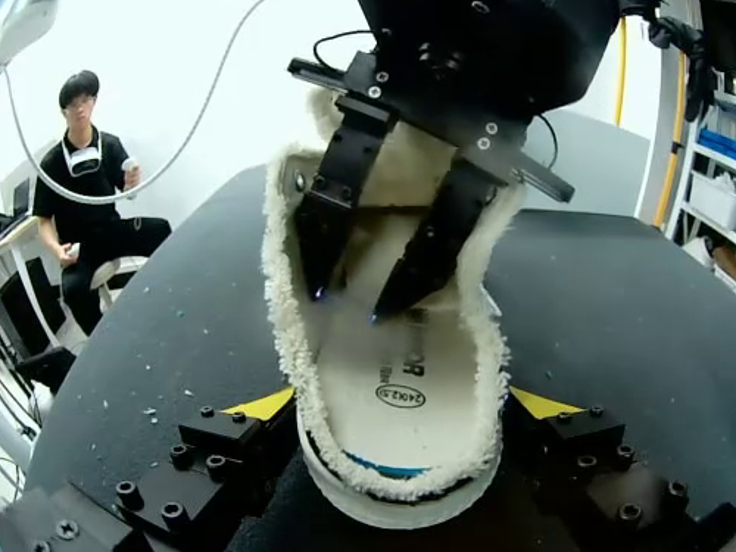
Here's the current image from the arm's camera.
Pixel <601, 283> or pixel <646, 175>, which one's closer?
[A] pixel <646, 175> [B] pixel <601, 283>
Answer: B
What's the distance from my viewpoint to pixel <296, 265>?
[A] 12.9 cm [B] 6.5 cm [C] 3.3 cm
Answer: A
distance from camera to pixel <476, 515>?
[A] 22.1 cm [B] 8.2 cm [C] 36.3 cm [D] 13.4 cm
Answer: B
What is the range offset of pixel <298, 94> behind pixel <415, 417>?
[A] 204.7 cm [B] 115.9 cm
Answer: B
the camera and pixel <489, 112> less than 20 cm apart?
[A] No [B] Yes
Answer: B
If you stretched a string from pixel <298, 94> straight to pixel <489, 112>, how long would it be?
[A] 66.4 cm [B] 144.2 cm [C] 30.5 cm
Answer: B
